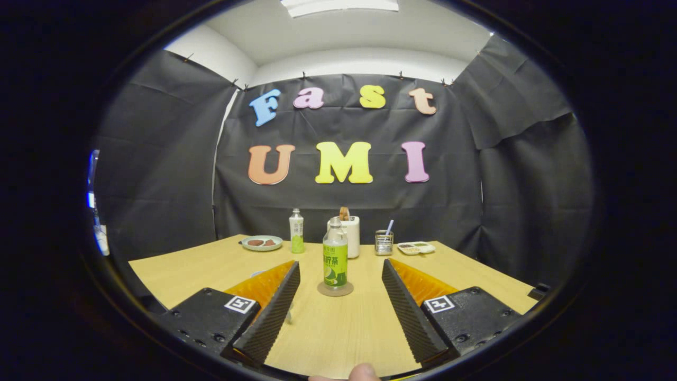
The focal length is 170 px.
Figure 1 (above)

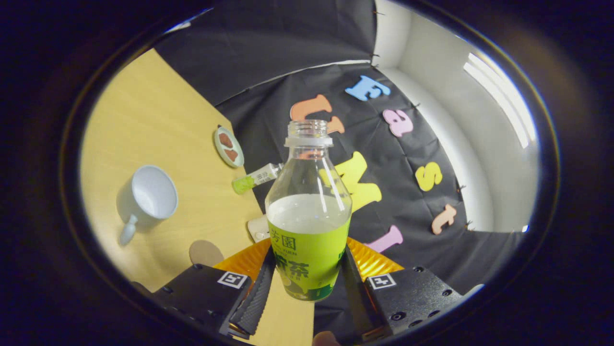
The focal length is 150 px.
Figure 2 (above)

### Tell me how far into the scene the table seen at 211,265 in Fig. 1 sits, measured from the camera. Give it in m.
0.401

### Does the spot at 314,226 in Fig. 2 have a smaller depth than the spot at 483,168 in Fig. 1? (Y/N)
Y.

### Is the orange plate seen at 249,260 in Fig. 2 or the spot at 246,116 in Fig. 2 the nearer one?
orange plate seen at 249,260 in Fig. 2

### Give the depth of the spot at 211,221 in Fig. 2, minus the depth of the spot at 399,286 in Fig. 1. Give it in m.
0.247

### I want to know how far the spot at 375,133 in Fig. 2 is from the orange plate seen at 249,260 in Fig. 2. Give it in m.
0.947

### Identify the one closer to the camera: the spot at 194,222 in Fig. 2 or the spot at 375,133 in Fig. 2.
spot at 194,222 in Fig. 2

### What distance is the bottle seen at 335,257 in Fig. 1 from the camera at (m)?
0.371

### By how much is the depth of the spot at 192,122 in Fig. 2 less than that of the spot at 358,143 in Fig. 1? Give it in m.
0.582

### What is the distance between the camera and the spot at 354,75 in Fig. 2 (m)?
0.937

